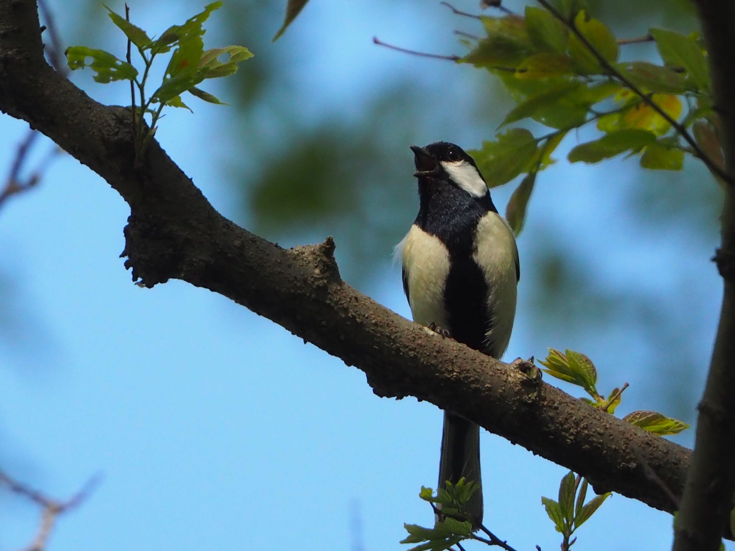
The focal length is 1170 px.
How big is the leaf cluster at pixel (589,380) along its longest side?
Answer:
Around 5.1 centimeters.
